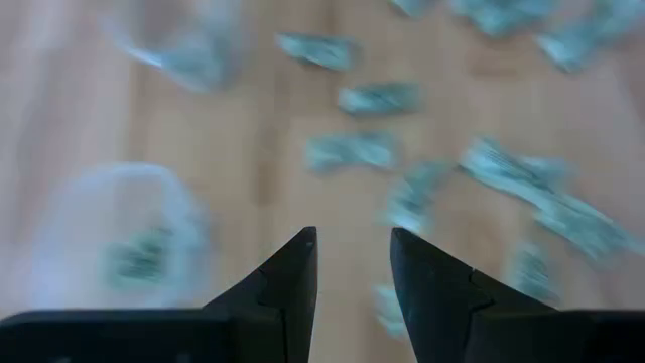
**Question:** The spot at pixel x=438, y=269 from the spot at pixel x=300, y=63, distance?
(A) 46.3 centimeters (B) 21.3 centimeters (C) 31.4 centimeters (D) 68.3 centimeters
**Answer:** B

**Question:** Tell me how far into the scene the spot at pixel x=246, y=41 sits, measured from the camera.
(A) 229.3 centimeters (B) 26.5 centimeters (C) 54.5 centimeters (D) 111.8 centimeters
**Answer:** B

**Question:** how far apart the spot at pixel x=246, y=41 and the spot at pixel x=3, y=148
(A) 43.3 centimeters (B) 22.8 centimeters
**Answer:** B

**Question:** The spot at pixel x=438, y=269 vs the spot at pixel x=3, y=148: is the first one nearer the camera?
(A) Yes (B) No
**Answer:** A

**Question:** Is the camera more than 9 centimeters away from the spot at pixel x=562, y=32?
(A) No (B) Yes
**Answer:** B

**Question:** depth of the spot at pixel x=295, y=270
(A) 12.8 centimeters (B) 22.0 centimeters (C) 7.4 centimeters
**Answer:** C

